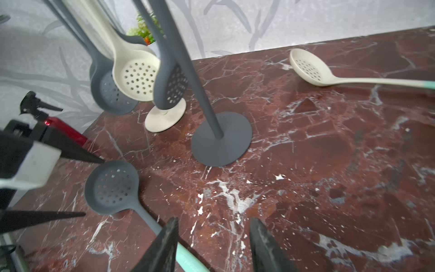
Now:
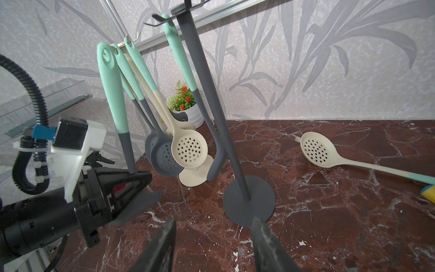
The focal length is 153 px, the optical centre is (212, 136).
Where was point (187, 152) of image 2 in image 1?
[139, 82]
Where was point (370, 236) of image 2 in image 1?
[365, 161]
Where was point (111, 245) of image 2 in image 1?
[67, 199]
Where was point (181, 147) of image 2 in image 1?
[129, 74]
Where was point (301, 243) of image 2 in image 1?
[278, 177]
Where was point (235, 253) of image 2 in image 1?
[200, 195]
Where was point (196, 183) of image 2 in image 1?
[163, 128]
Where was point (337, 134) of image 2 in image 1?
[334, 55]
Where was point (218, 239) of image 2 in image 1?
[182, 182]
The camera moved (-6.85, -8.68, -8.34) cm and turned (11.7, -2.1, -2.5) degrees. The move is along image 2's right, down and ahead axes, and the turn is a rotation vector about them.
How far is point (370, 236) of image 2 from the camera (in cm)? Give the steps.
Match in image 1: (365, 161)
Lens distortion: small, but non-square pixels can throw off triangulation
Depth: about 28.6 cm
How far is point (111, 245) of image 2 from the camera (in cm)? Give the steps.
Match in image 1: (67, 199)
Lens distortion: small, but non-square pixels can throw off triangulation
Depth: about 45.5 cm
